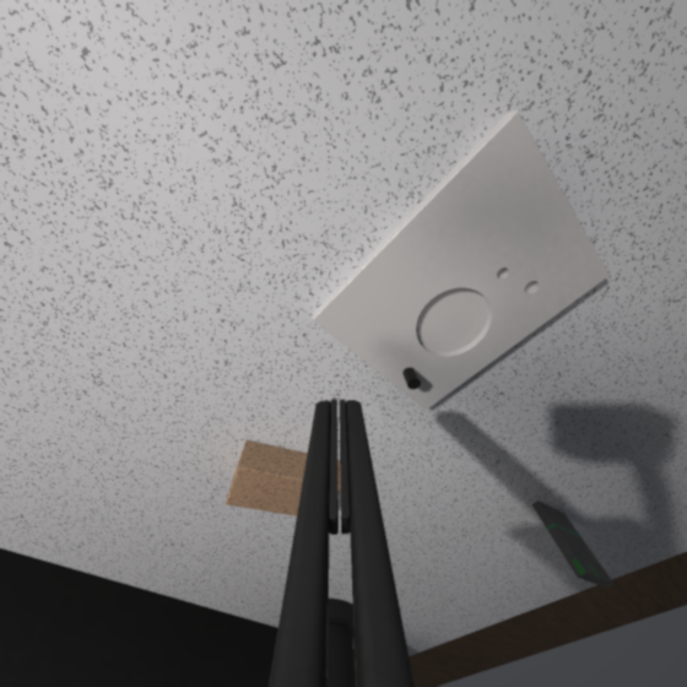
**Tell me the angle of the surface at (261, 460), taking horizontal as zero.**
90°

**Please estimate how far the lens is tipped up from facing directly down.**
30°

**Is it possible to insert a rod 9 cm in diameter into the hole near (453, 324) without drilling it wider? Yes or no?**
No

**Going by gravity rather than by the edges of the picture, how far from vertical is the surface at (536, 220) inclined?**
90°

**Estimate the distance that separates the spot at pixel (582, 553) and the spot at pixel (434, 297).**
25 cm

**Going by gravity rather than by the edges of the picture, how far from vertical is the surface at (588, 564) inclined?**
1°

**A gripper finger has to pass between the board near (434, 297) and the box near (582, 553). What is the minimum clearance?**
17 cm

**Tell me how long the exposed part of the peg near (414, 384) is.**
1 cm

